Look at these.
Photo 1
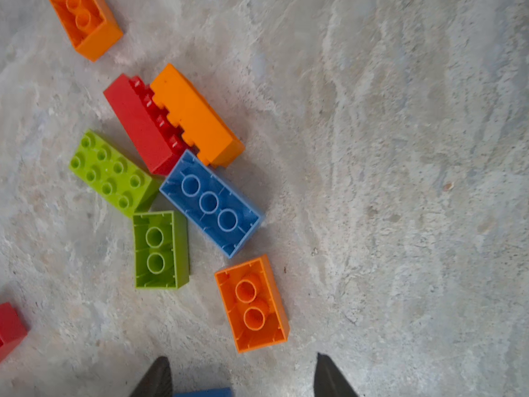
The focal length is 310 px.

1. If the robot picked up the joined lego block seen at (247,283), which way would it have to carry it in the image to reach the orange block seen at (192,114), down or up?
Up
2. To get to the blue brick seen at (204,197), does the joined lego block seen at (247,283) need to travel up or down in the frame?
Up
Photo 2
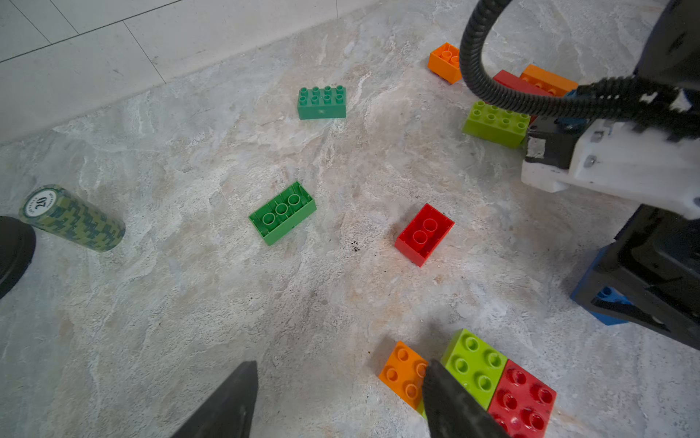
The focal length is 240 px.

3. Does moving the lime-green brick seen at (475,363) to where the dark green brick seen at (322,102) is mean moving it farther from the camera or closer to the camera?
Farther
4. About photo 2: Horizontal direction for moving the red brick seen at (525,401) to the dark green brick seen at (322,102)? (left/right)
Left
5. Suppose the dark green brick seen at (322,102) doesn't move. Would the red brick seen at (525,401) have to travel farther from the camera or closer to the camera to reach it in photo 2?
Farther
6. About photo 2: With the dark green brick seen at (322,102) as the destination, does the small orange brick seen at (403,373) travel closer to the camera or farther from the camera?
Farther
